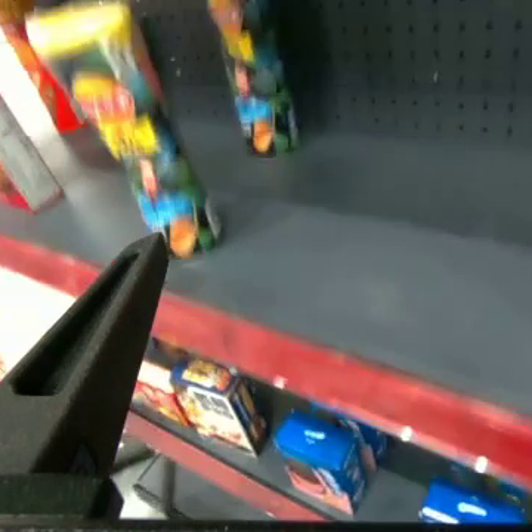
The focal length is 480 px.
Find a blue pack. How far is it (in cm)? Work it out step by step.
Position in the image: (452, 507)
Opposite edges: (427, 500), (516, 506)
Size in the image = sqrt((516 - 427)^2 + (506 - 500)^2) = 89 px
Physical size: about 9.3 cm
Distance from the camera = focal length * physical size / size in the image = 480 * 9.3 / 89 = 50.2 cm
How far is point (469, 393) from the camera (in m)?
0.30
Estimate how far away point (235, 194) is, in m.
0.53
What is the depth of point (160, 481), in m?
1.12
